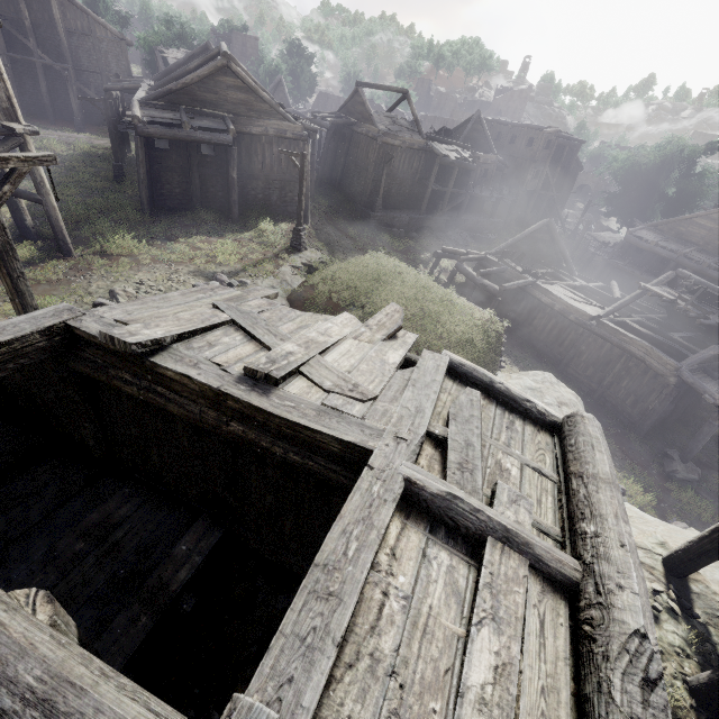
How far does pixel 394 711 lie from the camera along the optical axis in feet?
7.36

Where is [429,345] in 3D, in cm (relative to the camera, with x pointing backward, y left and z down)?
(-1474, -288, -58)

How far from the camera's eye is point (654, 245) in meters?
32.7

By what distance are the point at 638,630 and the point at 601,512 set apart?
1.01m

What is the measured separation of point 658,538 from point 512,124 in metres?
44.4

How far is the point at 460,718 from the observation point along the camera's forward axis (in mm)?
2275

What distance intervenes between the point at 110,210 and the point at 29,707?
2417 centimetres

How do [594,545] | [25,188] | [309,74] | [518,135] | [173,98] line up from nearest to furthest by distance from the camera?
1. [594,545]
2. [173,98]
3. [25,188]
4. [518,135]
5. [309,74]

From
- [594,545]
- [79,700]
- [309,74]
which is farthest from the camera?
[309,74]

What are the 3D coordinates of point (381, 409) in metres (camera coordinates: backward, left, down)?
(-4.04, -0.25, 0.56)

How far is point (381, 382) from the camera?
4691 mm

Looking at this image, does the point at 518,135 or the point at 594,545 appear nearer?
the point at 594,545

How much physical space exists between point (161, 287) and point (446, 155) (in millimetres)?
29950

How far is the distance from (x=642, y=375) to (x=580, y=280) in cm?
1138

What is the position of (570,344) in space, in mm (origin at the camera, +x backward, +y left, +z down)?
(-20953, -12277, -884)

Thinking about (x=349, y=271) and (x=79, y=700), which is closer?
(x=79, y=700)

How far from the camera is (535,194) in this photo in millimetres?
40656

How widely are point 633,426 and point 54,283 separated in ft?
86.0

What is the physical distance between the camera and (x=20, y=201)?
48.1ft

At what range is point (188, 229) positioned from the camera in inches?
776

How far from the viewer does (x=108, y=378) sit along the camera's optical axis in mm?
4613

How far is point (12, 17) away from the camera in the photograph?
1273 inches

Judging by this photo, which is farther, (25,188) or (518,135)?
(518,135)
